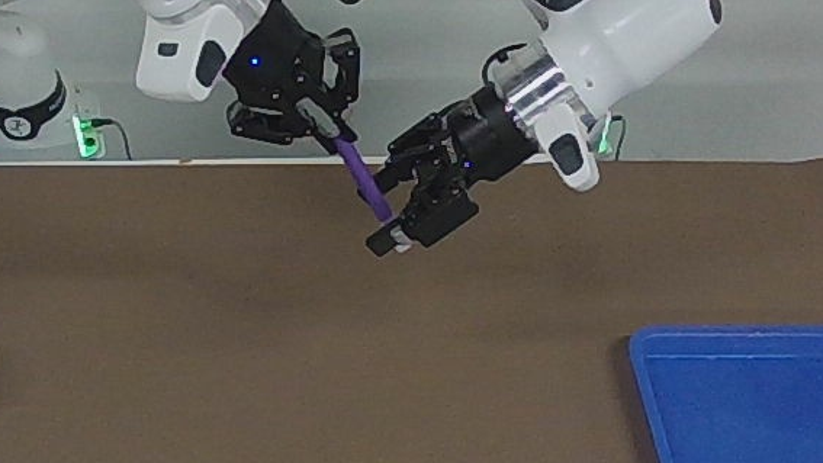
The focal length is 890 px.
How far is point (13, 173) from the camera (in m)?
1.224
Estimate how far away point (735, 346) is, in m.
1.057
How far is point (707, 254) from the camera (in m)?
1.155
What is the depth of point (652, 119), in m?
2.041
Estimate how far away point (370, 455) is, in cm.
98.6
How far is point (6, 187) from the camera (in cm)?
120.4
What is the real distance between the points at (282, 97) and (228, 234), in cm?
44.0
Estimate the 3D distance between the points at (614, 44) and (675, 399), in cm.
47.9
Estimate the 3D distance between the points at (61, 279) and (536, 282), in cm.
60.0
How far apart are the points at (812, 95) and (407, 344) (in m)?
1.489
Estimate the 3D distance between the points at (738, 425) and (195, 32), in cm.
75.2
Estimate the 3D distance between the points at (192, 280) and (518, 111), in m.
0.505
